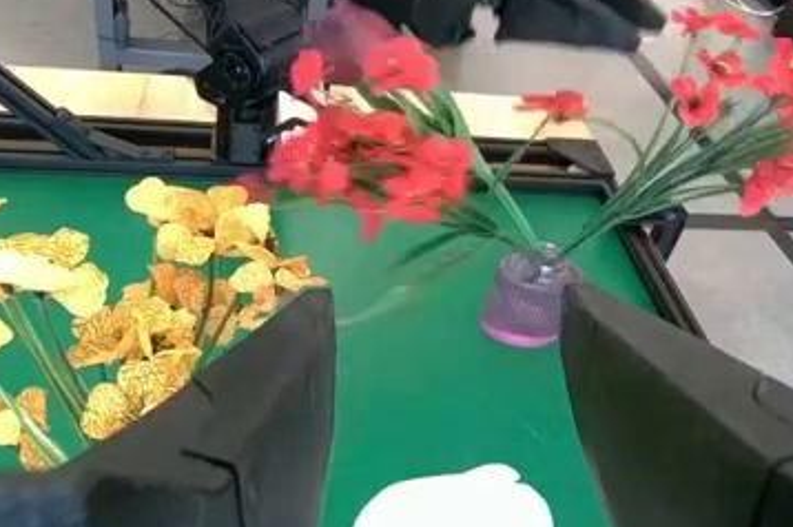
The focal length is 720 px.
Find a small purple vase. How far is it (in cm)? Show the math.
Location: (519, 319)
Opposite edges: (511, 344), (551, 245)
Apparent size = sqrt((551 - 511)^2 + (344 - 245)^2) = 107 px
Real size ≈ 8.5 cm
Depth = focal length * real size / apparent size = 720 * 8.5 / 107 = 57.2 cm
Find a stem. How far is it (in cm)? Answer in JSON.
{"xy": [47, 446], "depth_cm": 22.5}
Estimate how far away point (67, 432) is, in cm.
23.6
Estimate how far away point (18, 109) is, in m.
0.626
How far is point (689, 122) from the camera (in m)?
0.433
